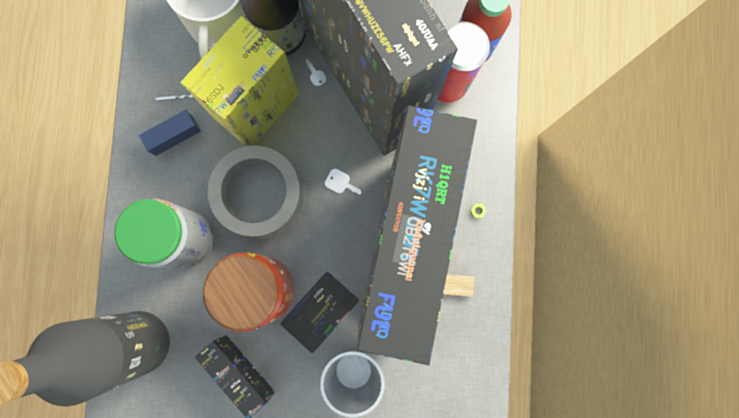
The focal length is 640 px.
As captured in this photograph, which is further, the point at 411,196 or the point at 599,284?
the point at 599,284

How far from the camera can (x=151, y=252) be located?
0.637m

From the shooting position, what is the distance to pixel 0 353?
1642 millimetres

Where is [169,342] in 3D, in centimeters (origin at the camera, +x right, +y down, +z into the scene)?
(-24.0, 16.0, 76.7)

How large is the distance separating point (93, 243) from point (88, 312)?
178mm

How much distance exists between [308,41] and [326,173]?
0.562 feet

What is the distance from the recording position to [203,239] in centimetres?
72.9

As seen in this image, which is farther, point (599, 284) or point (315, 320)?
point (599, 284)

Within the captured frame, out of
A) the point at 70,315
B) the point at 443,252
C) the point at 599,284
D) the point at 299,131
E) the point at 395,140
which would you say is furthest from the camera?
the point at 70,315

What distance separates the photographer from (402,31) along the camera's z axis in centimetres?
50.3

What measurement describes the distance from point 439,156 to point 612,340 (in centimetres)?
78.0

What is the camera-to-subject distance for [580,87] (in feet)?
5.698

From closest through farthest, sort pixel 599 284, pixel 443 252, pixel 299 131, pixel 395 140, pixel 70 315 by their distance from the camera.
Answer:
pixel 443 252
pixel 395 140
pixel 299 131
pixel 599 284
pixel 70 315

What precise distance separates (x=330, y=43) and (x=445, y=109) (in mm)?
185

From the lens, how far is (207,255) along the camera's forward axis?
0.774m

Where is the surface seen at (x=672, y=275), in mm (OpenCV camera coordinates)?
(441, 97, 932)

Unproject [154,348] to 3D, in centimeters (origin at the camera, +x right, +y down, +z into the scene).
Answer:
(-23.9, 15.5, 71.2)

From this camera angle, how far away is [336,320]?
30.44 inches

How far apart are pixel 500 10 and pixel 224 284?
403 millimetres

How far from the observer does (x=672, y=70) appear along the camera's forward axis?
96.8 centimetres

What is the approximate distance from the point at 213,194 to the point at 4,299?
1.219 metres

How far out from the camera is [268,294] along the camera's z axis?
0.633 meters

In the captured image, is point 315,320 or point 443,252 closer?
point 443,252
